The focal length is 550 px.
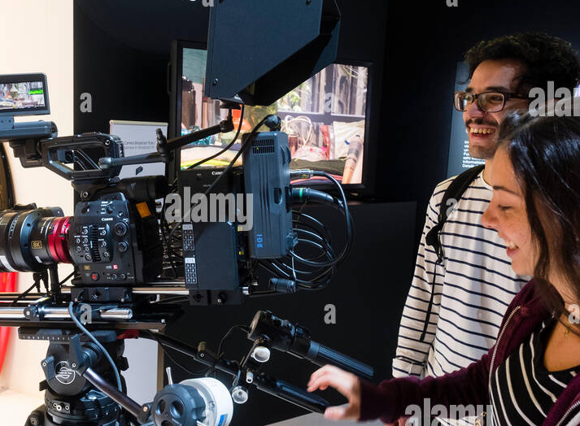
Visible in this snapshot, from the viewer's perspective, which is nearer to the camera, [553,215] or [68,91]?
[553,215]

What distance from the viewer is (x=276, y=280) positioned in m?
1.16

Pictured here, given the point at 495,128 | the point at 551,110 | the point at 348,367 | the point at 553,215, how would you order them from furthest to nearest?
the point at 495,128, the point at 348,367, the point at 551,110, the point at 553,215

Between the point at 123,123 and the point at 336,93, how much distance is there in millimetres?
1230

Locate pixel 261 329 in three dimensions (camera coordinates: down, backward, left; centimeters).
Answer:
(25, -114, 6)

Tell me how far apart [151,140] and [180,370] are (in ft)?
3.53

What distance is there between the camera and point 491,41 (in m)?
1.56

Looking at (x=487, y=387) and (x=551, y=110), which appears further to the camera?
(x=487, y=387)

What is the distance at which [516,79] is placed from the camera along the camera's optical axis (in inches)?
59.3

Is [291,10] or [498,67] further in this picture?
[498,67]

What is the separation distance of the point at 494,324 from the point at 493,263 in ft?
0.51

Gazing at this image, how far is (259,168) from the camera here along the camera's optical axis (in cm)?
105

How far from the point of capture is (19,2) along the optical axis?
96.9 inches

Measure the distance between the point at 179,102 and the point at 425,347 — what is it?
1481 millimetres

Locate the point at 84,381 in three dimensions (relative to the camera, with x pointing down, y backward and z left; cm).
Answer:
(38, -115, 46)

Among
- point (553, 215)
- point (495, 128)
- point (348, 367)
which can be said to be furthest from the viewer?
point (495, 128)

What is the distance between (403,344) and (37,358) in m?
1.92

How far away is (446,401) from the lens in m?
1.16

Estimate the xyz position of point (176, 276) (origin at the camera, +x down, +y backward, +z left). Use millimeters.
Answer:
(146, -1225, 260)

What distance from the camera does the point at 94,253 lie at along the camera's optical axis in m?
1.11

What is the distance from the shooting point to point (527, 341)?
38.9 inches

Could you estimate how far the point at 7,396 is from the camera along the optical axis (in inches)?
106

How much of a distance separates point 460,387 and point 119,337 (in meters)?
0.75
